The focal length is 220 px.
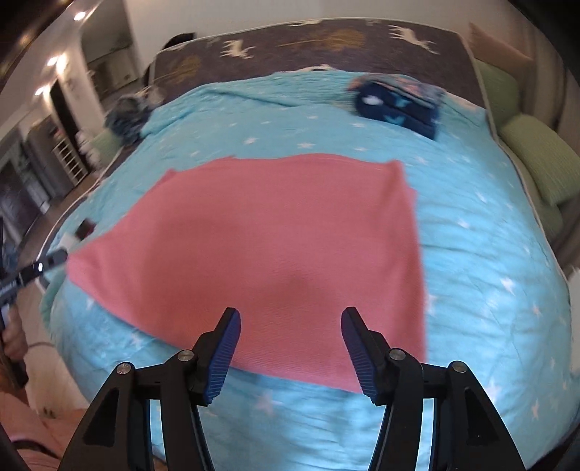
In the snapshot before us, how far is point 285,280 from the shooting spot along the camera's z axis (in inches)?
7.12

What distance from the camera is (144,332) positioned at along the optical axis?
168 millimetres

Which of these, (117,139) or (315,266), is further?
(117,139)

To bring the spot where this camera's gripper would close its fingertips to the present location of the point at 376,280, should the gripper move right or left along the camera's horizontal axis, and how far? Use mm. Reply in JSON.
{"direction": "right", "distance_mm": 67}

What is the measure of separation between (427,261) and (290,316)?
13.2 centimetres

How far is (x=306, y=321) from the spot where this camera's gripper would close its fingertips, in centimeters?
3.3

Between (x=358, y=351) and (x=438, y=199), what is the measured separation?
23.4cm

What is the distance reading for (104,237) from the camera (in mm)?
239

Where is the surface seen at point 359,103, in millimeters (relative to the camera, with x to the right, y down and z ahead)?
(139, -315, 371)

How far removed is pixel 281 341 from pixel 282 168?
0.705 feet

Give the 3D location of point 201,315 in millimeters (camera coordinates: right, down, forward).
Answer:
(-75, 51, 170)

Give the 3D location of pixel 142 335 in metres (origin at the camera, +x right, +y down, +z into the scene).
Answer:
(-0.143, 0.077, 0.169)

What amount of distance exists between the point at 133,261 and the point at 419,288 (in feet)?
0.96

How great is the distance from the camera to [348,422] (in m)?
0.12

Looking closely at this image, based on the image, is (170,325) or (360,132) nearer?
(170,325)

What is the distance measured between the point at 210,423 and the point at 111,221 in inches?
15.81

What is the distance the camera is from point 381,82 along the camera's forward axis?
318 millimetres

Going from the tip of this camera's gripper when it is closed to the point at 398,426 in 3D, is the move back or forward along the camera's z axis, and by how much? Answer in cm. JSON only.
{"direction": "back", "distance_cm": 8.7}

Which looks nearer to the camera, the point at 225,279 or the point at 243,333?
the point at 243,333

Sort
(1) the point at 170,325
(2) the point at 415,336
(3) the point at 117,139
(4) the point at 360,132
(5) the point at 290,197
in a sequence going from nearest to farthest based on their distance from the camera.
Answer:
(2) the point at 415,336 → (1) the point at 170,325 → (5) the point at 290,197 → (4) the point at 360,132 → (3) the point at 117,139

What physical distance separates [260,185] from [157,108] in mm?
1179

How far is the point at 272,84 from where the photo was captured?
0.71m

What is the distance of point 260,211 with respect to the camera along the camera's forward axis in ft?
0.78

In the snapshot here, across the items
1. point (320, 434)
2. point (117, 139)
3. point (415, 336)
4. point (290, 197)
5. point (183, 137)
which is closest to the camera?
point (320, 434)

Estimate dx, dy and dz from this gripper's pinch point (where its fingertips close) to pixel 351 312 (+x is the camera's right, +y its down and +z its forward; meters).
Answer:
(0.029, -0.008, -0.022)

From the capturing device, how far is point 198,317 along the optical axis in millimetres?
169

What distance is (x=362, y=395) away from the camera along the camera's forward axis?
0.13 metres
